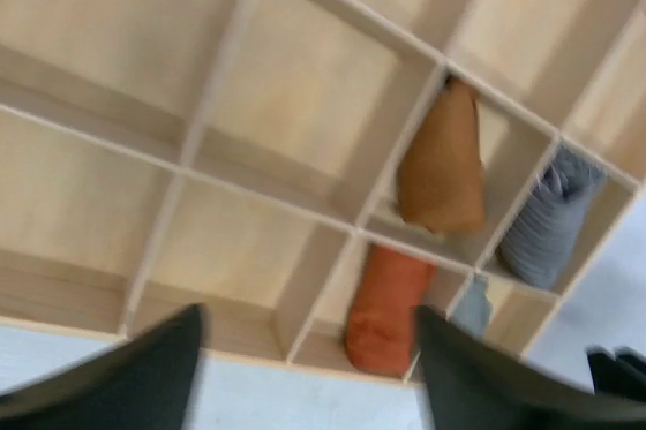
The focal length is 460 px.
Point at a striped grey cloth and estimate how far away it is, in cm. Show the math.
Pixel: (538, 243)
Opposite edges: (519, 276), (588, 163)
Apparent size = √((588 − 519)² + (276 − 163)²) = 132 px
Physical size ≈ 9.4 cm
Depth = focal length × physical size / apparent size = 460 × 9.4 / 132 = 32.8 cm
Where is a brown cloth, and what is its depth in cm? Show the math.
Pixel: (440, 171)
Opposite edges: (436, 99), (442, 232)
Apparent size = √((442 − 436)² + (232 − 99)²) = 133 px
Physical size ≈ 8.7 cm
Depth = focal length × physical size / apparent size = 460 × 8.7 / 133 = 30.1 cm
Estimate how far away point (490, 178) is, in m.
0.328
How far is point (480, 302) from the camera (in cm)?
35.1
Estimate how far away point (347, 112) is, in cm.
29.1
